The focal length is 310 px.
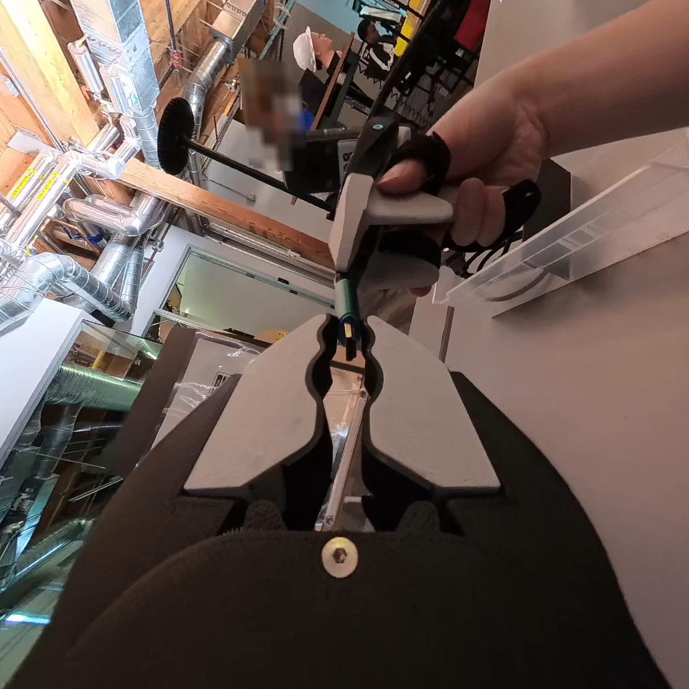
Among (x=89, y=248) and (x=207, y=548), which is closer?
(x=207, y=548)

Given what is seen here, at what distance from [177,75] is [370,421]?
5.039 m

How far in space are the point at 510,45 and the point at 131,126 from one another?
9.335ft

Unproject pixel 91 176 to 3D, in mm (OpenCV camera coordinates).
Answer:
(-2167, -1454, 2708)

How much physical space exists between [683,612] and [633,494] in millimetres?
72

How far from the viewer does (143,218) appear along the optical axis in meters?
2.942

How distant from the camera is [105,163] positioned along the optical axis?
8.128ft

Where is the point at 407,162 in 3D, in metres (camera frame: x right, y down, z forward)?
(0.035, -0.100, 0.168)

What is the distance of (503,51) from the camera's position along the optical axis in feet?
2.964

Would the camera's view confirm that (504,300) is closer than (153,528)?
No

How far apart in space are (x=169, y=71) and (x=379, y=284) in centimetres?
467.2

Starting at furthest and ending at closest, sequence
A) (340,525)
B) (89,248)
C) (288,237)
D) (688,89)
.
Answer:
(89,248)
(288,237)
(340,525)
(688,89)

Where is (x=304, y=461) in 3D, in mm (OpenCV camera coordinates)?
(-9, 26, 70)

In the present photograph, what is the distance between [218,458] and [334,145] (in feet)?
0.820

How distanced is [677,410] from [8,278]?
326.0cm

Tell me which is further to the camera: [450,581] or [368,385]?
[368,385]

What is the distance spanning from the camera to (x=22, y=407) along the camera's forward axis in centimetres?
222.4

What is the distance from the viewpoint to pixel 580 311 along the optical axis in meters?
0.348

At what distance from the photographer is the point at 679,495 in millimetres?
223

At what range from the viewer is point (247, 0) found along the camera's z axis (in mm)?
3902

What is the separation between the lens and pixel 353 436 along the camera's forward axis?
0.495 m

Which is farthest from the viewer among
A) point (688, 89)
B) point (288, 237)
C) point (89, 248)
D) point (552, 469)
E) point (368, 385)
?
point (89, 248)

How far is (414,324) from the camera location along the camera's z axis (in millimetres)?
759
